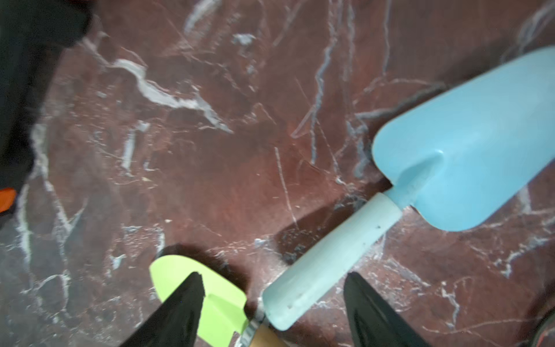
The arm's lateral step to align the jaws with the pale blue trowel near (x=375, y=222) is 6.3 centimeters to the right.
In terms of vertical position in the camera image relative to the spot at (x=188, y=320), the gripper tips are further up.
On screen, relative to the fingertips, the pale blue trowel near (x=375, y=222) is higher.
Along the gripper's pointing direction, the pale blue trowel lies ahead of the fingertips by 3.3 centimeters.
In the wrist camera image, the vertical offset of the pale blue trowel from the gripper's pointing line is 0.7 centimeters up.
